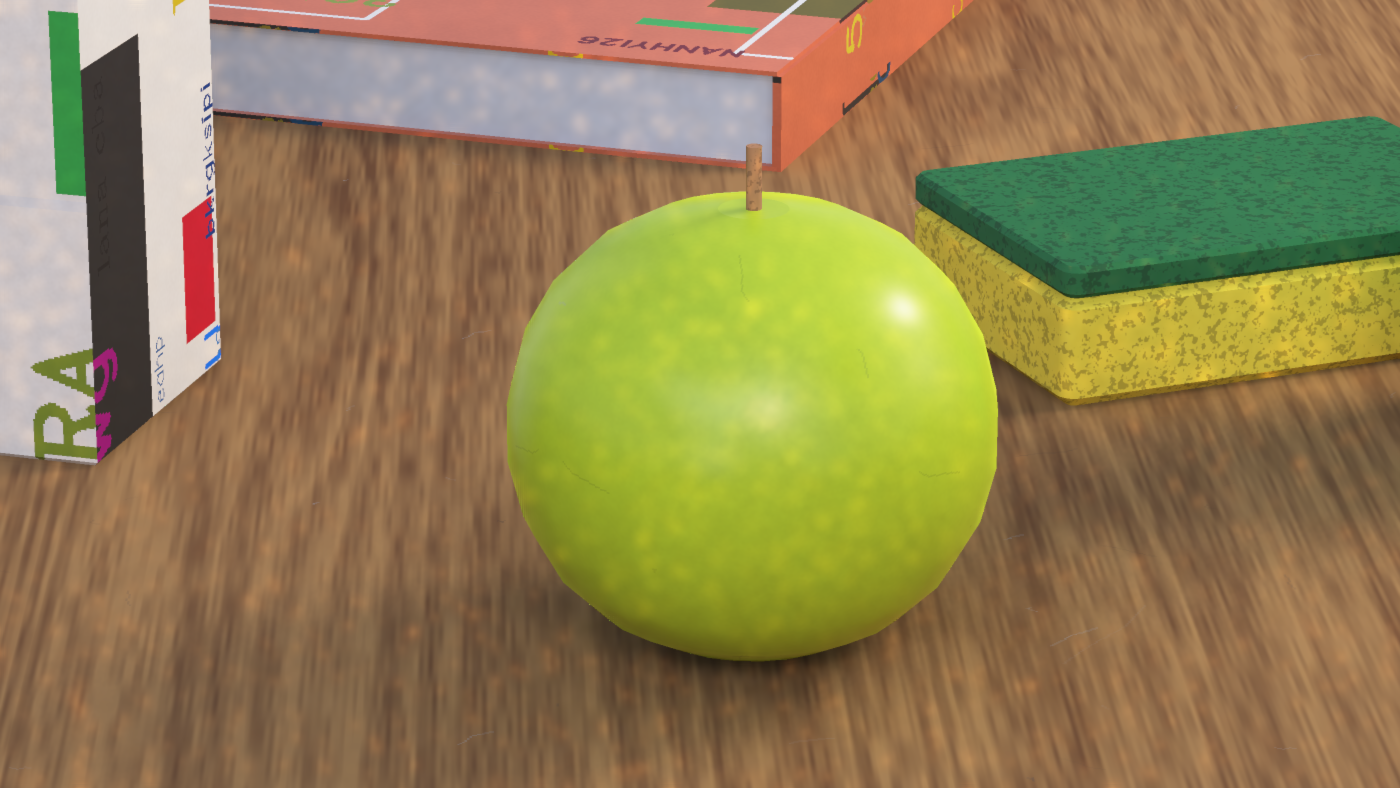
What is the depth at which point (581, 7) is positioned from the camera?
3.437 ft

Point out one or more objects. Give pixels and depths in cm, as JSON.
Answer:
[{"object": "sponge", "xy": [1178, 257], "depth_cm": 86.4}]

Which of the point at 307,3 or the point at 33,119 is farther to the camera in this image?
the point at 307,3

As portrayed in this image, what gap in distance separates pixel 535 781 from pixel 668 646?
44 millimetres

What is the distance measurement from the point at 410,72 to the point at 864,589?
1.079 ft

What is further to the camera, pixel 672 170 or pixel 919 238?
pixel 672 170

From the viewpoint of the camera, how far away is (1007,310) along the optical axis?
0.88m

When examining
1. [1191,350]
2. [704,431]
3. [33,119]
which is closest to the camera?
[704,431]

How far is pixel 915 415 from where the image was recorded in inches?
28.42

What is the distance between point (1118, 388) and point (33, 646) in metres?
0.22

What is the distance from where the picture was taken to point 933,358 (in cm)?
72.7

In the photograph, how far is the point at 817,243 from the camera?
0.73 m

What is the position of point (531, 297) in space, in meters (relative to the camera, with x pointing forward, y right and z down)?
(0.926, -0.033, -0.019)

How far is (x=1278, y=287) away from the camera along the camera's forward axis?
0.87 m

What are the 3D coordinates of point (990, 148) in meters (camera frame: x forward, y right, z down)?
(1.022, 0.062, -0.053)

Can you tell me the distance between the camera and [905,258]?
29.01 inches

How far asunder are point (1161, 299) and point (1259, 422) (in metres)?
0.03

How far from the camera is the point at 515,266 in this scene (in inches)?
37.18
